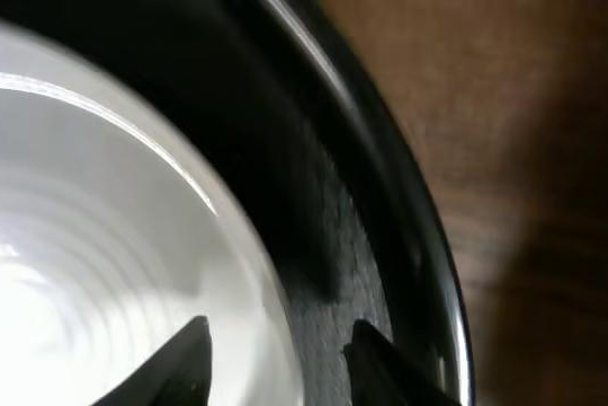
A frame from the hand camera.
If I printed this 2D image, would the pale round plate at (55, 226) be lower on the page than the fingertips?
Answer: No
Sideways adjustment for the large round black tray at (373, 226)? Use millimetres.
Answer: Right 25 millimetres
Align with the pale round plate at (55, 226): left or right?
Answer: Left
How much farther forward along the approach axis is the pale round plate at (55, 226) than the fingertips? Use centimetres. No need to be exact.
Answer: 3 centimetres
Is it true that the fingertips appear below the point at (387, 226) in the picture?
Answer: Yes
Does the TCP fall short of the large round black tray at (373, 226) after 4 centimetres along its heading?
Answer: No
